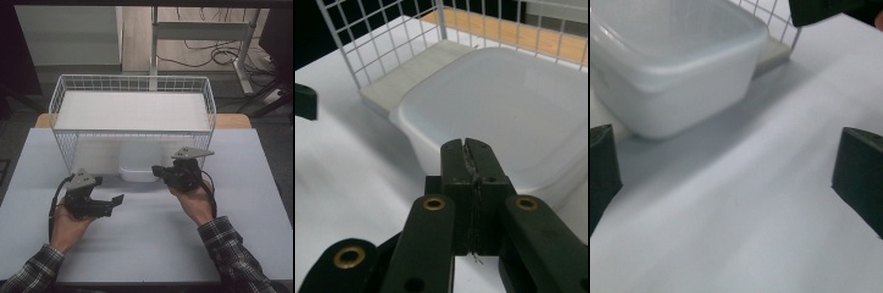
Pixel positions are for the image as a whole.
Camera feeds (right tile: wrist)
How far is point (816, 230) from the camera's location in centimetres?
19.2

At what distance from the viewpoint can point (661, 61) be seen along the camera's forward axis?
14.5 centimetres

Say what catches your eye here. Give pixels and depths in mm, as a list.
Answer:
- container (663, 60): 146 mm

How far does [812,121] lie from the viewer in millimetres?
275

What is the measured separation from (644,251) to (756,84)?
0.207 m

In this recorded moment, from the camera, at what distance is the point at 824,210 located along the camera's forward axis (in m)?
0.205

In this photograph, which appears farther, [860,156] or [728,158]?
[728,158]

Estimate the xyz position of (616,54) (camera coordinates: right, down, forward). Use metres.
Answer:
(-0.068, -0.052, 0.143)

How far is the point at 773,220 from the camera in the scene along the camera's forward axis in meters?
0.190

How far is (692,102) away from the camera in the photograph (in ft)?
0.609

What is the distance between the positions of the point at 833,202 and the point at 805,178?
0.088 ft

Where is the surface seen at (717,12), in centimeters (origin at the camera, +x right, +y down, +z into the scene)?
(-1.6, -10.8, 21.2)

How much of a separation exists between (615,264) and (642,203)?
4.1cm

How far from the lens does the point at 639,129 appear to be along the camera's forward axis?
0.613 ft

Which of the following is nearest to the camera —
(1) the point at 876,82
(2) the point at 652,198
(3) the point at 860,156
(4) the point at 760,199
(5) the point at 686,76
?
(3) the point at 860,156

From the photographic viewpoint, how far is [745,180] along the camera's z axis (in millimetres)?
207

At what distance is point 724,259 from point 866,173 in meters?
0.107

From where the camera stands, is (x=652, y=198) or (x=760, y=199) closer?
(x=652, y=198)
